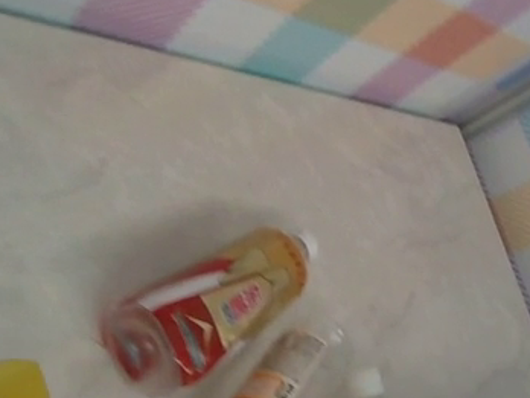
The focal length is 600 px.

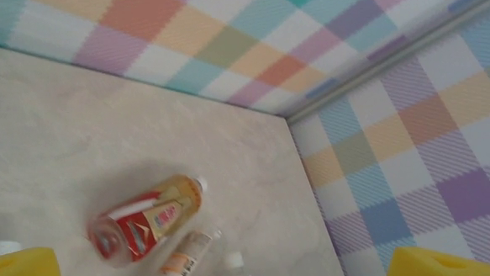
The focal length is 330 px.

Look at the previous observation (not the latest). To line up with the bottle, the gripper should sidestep left.
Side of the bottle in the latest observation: left.
